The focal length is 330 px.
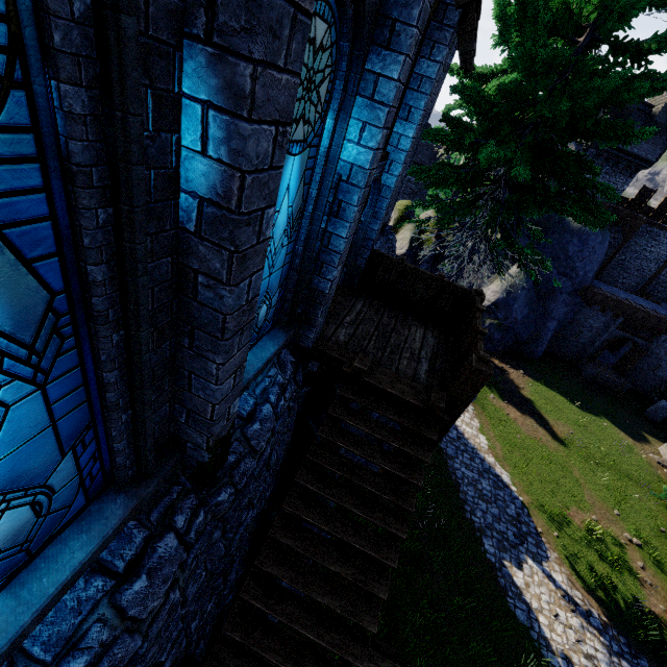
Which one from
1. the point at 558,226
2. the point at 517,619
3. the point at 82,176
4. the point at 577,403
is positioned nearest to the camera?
the point at 82,176

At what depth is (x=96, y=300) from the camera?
1.80 metres

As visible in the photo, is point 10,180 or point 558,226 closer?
point 10,180

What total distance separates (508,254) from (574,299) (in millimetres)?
21198

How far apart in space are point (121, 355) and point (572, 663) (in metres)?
16.0

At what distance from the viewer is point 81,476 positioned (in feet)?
7.97

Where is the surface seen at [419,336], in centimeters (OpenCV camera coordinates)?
(199, 6, 771)

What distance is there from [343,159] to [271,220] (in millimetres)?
2644

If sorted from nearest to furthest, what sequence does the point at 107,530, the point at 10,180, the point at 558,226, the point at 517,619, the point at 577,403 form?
1. the point at 10,180
2. the point at 107,530
3. the point at 517,619
4. the point at 577,403
5. the point at 558,226

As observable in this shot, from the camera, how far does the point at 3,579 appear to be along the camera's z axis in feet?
7.04

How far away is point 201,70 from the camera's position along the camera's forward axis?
1.64m

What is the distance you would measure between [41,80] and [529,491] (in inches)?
765

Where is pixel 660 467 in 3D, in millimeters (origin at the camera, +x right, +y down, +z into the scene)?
(19119, 7837, 19516)

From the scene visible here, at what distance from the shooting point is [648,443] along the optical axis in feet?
69.3

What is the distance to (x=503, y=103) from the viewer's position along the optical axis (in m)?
8.66

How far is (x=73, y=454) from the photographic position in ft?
7.37

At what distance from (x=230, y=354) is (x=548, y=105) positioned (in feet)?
29.5

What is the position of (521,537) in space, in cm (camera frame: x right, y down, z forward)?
(762, 826, 1352)

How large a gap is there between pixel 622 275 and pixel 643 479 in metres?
18.8

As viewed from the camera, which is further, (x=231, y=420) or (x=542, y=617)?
(x=542, y=617)

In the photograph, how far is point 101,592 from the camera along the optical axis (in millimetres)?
2861

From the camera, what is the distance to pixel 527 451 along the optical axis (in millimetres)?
17594

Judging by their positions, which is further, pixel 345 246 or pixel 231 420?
pixel 345 246
